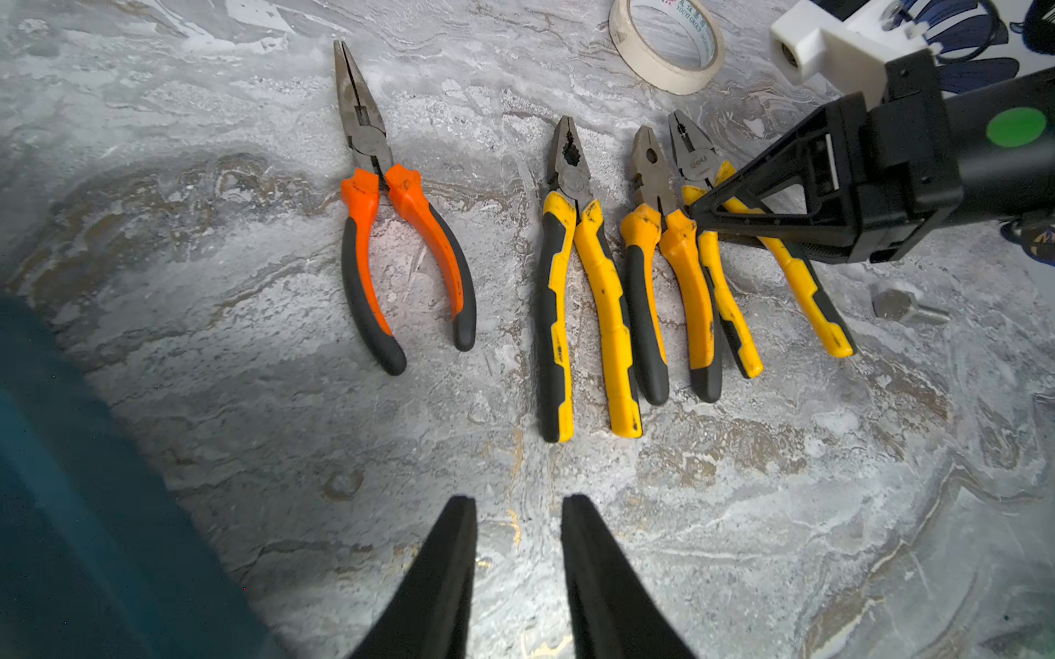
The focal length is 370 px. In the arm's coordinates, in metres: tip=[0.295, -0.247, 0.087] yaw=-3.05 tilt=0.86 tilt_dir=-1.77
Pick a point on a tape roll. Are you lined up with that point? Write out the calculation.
Tape roll: pixel (683, 81)
Where the gripper would land if lowered vertically: (466, 490)
Offset right in the image ≈ 0.147 m
Offset up in the image ≈ 0.259 m
Image right, in the arm's axes = (cos(yaw), sin(yaw)) = (cos(-3.05), sin(-3.05)) = (-0.996, -0.091)
Image up, in the arm's axes = (-sin(yaw), cos(yaw)) = (0.091, -0.996)
Move = offset right × image right + offset up × image up = 0.147 × (-0.996, -0.091) + 0.259 × (0.091, -0.996) = (-0.123, -0.271) m
Goal = tip + move = (0.295, -0.247) + (-0.123, -0.271) = (0.172, -0.518) m
Length of the move = √((-0.123)² + (-0.271)²) = 0.298 m
Lined up (within 0.02 m)? 0.298 ≥ 0.02, so no
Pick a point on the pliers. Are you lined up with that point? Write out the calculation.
Pliers: pixel (375, 177)
Where the gripper would land if lowered vertically: (466, 490)
Offset right in the image ≈ -0.052 m
Offset up in the image ≈ 0.129 m
Image right, in the arm's axes = (cos(yaw), sin(yaw)) = (cos(-3.05), sin(-3.05)) = (-0.996, -0.091)
Image up, in the arm's axes = (-sin(yaw), cos(yaw)) = (0.091, -0.996)
Move = offset right × image right + offset up × image up = -0.052 × (-0.996, -0.091) + 0.129 × (0.091, -0.996) = (0.064, -0.124) m
Goal = tip + move = (0.295, -0.247) + (0.064, -0.124) = (0.359, -0.371) m
Length of the move = √(0.064² + (-0.124)²) = 0.140 m
Lined up (within 0.02 m)? 0.140 ≥ 0.02, so no
